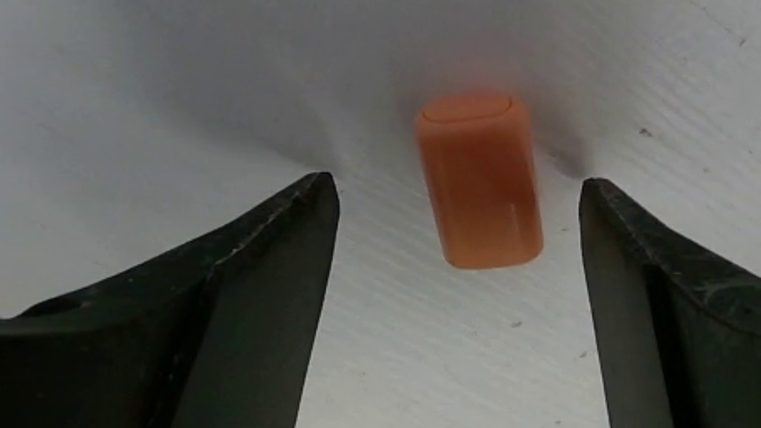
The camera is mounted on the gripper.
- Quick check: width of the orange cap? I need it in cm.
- 2.3 cm
